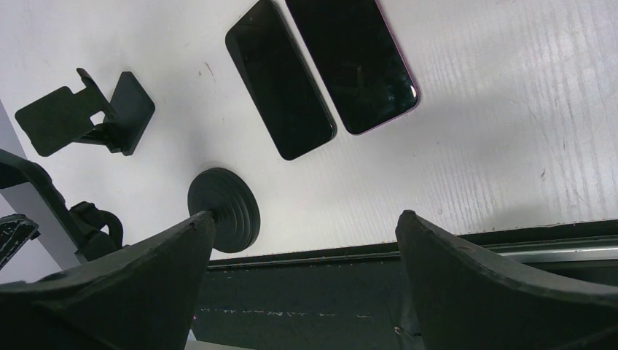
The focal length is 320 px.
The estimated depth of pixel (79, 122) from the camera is 376 mm.
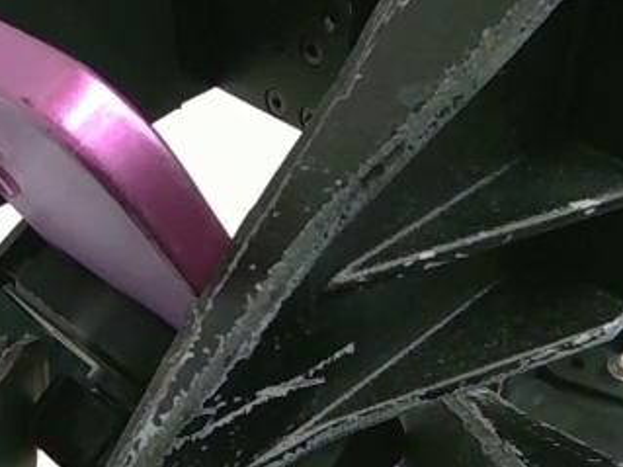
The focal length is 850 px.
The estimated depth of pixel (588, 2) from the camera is 106 mm.
